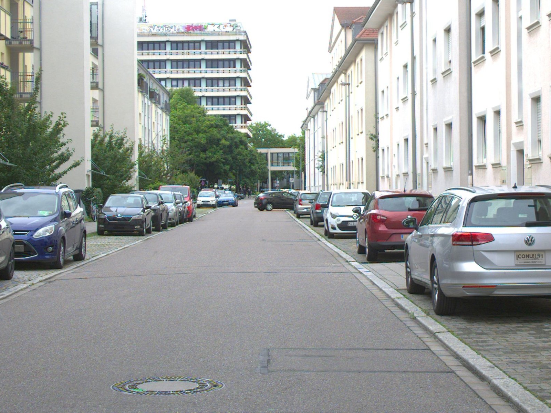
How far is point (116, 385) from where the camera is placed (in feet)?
29.5

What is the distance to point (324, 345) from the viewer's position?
1112 cm

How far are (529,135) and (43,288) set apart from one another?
15.5m

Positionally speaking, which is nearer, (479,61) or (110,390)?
(110,390)

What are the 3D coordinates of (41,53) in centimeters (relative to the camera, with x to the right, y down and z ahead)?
(-1341, -870, 6744)

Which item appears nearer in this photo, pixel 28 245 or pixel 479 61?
pixel 28 245

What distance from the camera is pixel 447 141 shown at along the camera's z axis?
41239 mm

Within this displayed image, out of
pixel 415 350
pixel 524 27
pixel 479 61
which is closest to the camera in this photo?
pixel 415 350

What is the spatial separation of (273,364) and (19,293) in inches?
341

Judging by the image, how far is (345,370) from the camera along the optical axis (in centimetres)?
964

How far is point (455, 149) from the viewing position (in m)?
38.7

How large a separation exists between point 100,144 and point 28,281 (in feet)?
143

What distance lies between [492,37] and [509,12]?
8.97 feet

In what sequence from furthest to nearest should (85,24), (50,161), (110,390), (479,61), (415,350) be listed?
(85,24)
(50,161)
(479,61)
(415,350)
(110,390)

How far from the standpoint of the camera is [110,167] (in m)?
69.5

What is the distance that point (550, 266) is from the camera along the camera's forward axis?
41.1ft

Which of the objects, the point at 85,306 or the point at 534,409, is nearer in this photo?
the point at 534,409

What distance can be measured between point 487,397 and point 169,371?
2.56 m

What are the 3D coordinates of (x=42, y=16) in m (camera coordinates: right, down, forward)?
(-13.65, -11.09, 69.17)

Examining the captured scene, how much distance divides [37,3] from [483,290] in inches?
2247

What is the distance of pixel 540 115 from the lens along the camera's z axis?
27.8 metres

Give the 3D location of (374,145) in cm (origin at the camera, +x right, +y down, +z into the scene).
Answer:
(595, -368, 7101)

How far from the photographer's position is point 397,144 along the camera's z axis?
197ft
